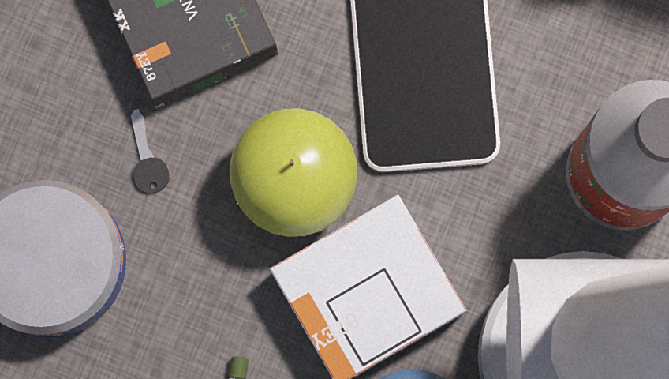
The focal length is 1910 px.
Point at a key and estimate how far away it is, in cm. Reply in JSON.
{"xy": [147, 162], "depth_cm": 108.2}
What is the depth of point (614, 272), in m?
0.93
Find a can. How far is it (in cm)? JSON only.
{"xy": [57, 259], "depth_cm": 104.3}
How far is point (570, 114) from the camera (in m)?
1.09
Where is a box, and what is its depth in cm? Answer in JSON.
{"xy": [368, 290], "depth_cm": 104.5}
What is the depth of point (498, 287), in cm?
107.4
